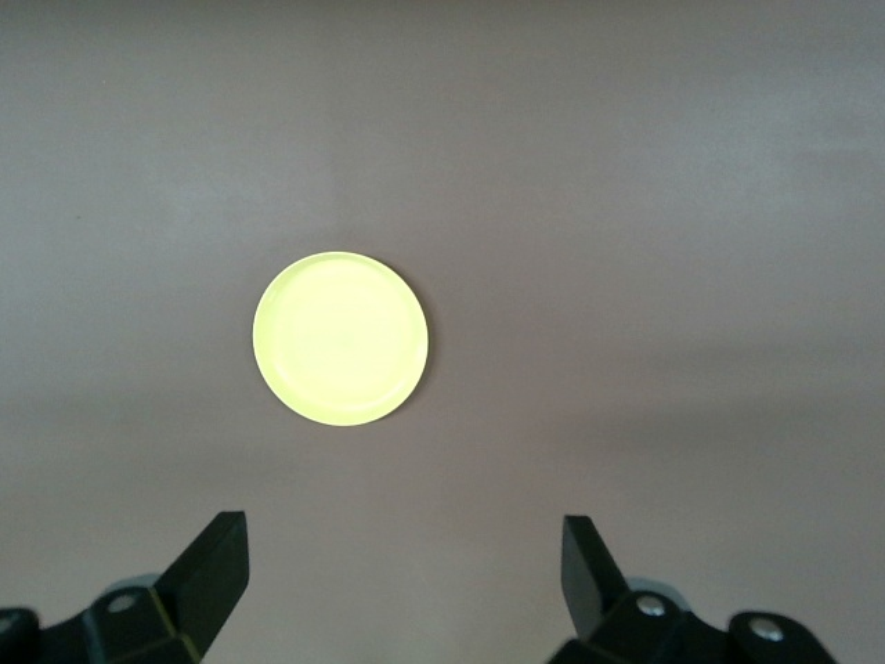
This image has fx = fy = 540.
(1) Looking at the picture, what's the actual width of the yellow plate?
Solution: 18.5 cm
